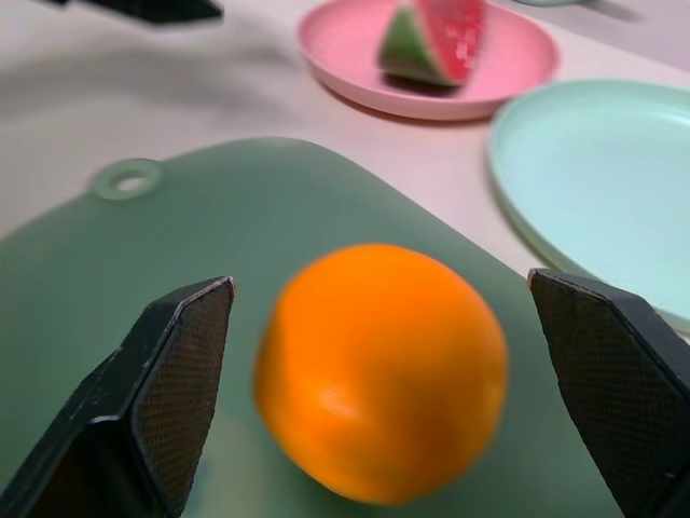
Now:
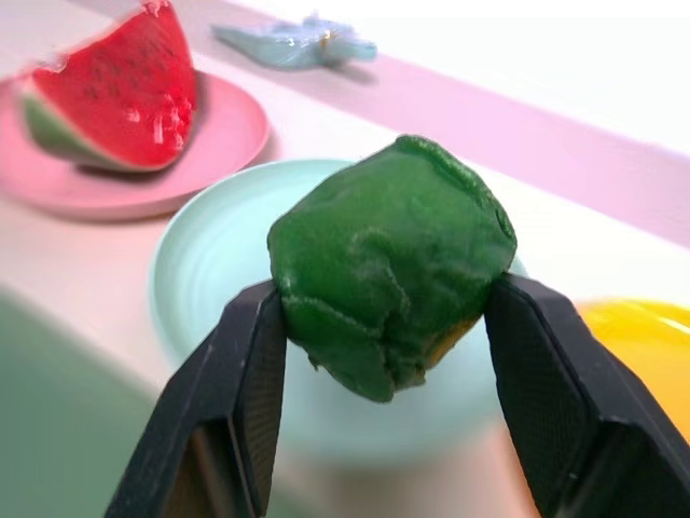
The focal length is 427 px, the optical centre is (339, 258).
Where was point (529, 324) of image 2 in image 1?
on the gripper
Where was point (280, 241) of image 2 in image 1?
moved
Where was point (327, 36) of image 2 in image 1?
out of view
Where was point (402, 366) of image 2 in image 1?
on the gripper
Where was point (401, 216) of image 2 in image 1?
out of view
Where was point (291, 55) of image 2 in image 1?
out of view
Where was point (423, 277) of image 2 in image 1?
moved
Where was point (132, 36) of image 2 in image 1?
out of view
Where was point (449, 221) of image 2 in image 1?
out of view
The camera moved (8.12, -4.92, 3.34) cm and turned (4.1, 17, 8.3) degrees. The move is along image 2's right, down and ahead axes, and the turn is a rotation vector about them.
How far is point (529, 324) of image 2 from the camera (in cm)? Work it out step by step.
In image 1: it moves with the camera, so can't triangulate
Depth by eye: about 7.4 cm
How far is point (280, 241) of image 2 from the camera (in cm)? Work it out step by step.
In image 1: it moved, so can't triangulate
Depth by eye: about 9.0 cm
